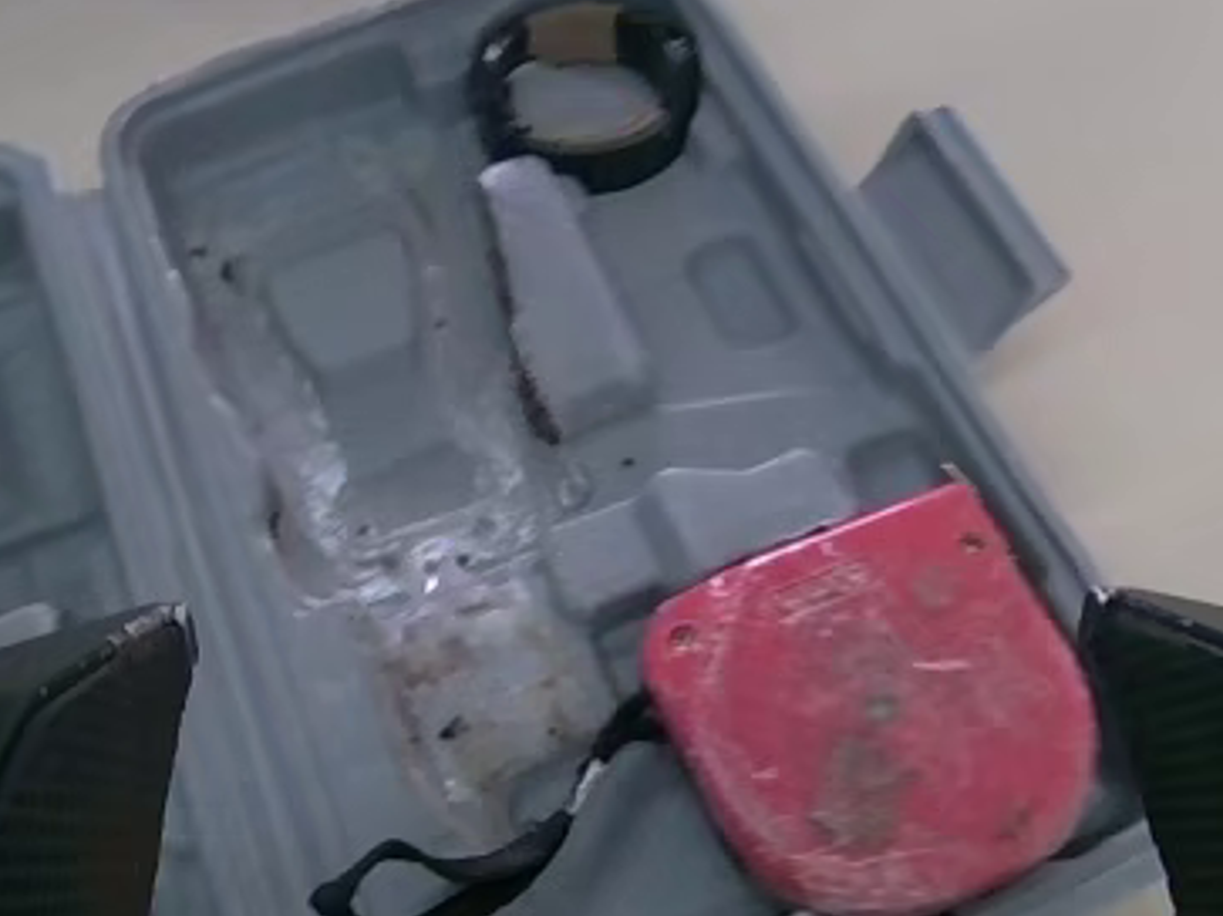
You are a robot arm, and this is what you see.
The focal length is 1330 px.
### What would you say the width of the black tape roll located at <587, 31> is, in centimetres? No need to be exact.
4 cm

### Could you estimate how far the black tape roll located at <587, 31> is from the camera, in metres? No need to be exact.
0.27 m

